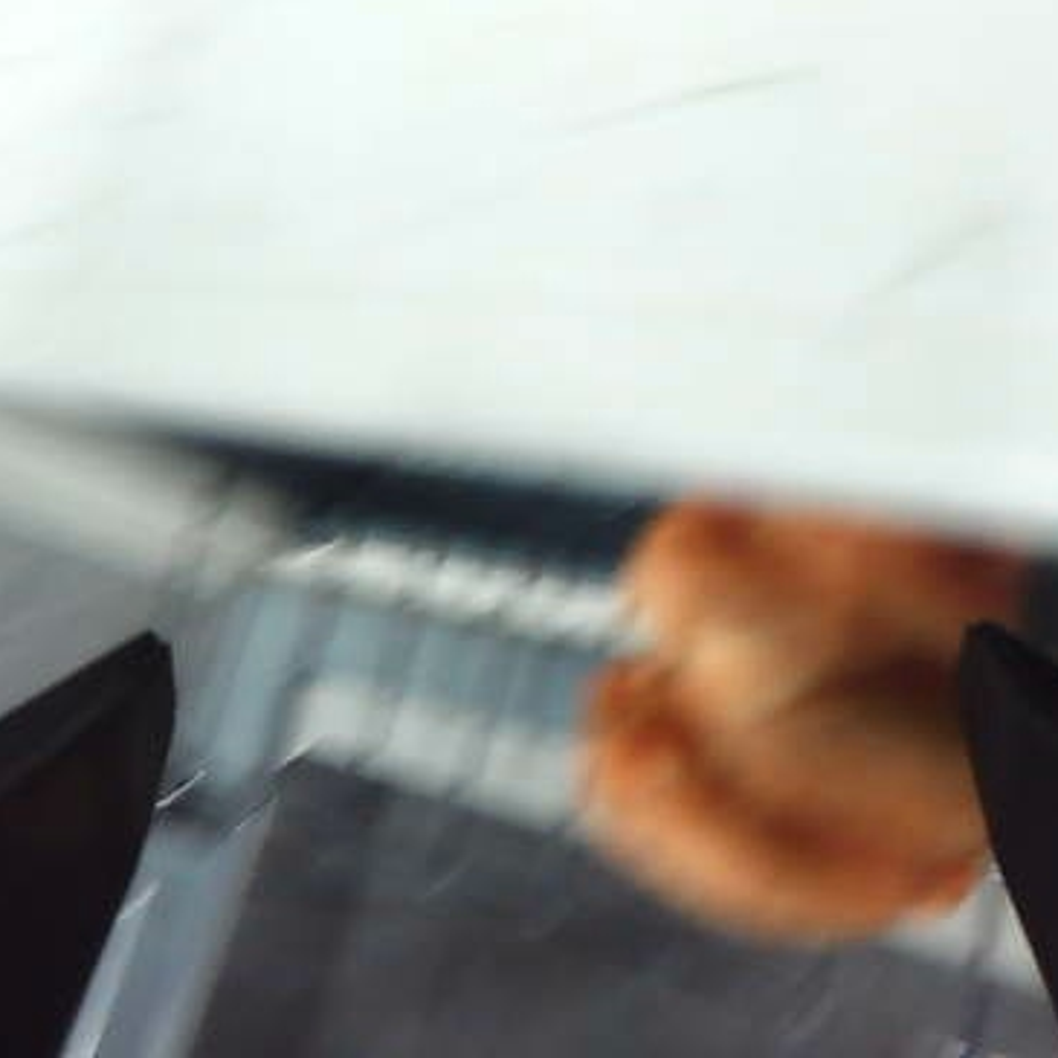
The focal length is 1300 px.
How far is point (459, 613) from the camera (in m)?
0.300
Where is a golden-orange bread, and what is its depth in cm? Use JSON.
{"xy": [769, 876], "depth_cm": 15.8}
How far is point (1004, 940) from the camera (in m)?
0.249
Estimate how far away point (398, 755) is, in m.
0.335
